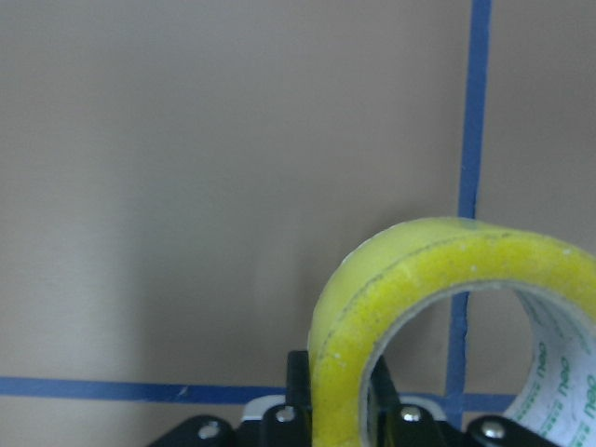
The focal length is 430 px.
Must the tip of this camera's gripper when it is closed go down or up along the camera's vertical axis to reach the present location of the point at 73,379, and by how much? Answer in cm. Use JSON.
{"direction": "down", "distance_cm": 2.6}

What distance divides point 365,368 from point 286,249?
0.105 meters

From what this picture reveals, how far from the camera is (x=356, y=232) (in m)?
0.227

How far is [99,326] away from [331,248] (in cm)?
13.0

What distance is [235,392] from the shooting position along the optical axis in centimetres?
23.2

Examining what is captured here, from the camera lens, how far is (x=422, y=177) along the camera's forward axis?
22.5 cm

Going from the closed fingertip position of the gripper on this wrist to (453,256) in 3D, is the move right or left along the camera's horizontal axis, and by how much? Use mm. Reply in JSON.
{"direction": "right", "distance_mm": 33}

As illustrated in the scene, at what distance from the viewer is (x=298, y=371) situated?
5.59 inches

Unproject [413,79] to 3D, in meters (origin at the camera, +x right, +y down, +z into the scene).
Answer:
(0.057, -0.074, 0.222)

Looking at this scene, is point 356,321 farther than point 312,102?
No

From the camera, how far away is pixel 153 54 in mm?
219

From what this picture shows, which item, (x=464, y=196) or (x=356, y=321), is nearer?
(x=356, y=321)

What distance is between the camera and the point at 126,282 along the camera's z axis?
0.228m

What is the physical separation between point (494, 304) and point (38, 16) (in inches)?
11.01

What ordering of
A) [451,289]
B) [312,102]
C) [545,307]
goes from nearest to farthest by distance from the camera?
[451,289], [545,307], [312,102]

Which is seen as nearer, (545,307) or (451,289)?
(451,289)

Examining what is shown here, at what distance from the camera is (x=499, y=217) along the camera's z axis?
0.745ft

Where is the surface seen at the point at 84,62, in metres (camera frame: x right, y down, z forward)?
(-0.111, -0.082, 0.219)

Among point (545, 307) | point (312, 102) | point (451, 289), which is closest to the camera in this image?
point (451, 289)

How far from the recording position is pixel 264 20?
219 mm

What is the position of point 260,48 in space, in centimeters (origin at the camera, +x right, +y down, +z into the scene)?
(-2.1, -8.9, 22.0)

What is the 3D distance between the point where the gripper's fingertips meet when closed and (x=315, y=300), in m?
0.071

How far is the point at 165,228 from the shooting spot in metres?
0.226

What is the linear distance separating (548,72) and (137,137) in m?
0.215

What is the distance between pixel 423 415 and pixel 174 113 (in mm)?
181

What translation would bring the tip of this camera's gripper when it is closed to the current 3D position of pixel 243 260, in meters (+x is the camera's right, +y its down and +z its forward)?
(-0.043, -0.039, 0.067)

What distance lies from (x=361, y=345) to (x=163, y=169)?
0.146 m
